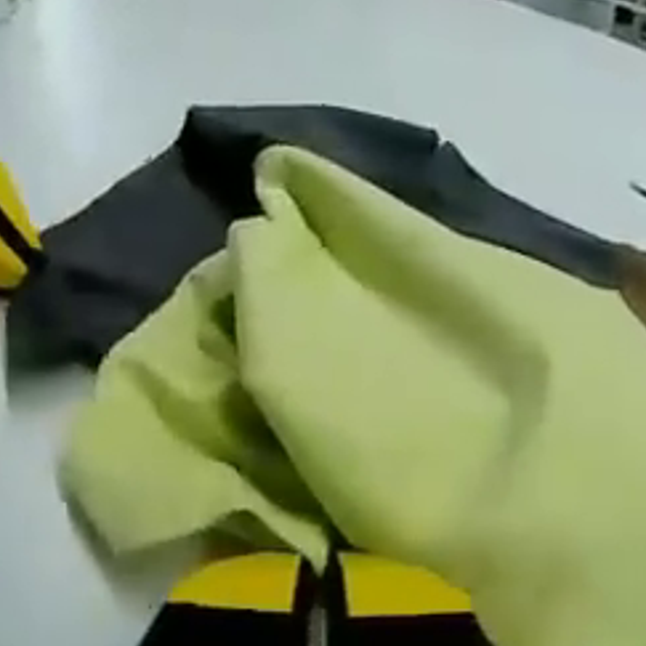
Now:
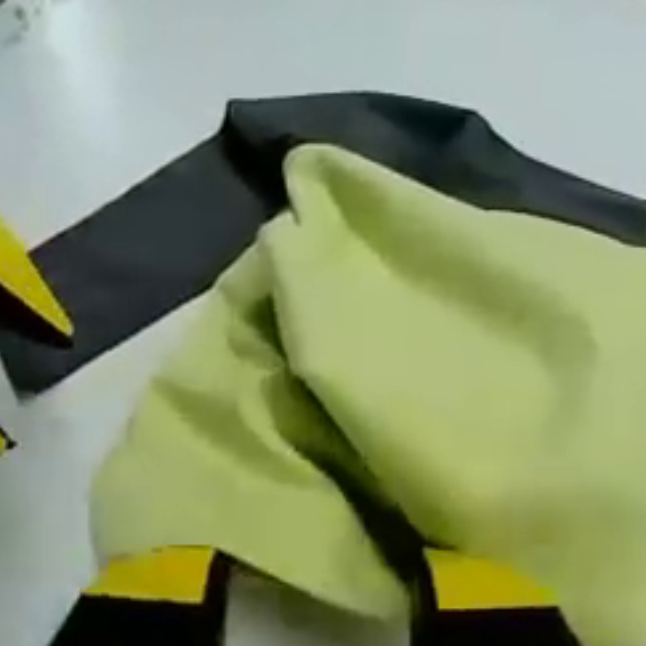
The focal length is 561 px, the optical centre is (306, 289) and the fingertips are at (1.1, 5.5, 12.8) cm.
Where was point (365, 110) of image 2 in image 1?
[335, 126]
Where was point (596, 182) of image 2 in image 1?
[565, 220]
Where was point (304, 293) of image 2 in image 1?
[263, 298]
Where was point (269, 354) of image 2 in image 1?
[231, 353]
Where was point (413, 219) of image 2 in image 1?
[381, 237]
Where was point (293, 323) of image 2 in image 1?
[249, 326]
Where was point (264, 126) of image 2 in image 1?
[231, 129]
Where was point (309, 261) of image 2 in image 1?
[273, 267]
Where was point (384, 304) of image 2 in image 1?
[345, 317]
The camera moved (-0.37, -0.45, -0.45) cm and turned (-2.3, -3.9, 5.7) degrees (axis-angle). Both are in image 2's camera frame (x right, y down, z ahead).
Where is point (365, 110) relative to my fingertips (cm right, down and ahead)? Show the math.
Match in image 1: (335, 126)
Lens distortion: too large to triangulate
Depth ≈ 28.3 cm
Right of the camera ≈ 3.1 cm
Down from the camera ≈ -9.4 cm
Offset = (right, down, depth) - fingertips = (3.1, -9.4, 28.3) - (1.1, 5.5, 12.8) = (2.0, -14.9, 15.5) cm
Would closing now pinch that exact spot? no
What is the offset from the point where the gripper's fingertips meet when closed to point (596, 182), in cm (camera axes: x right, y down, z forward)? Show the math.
Match in image 1: (565, 220)
Lens distortion: too large to triangulate
Depth ≈ 27.3 cm
Right of the camera ≈ 15.8 cm
Down from the camera ≈ -5.9 cm
Offset = (right, down, depth) - fingertips = (15.8, -5.9, 27.3) - (1.1, 5.5, 12.8) = (14.7, -11.4, 14.5) cm
Would closing now pinch that exact spot? no
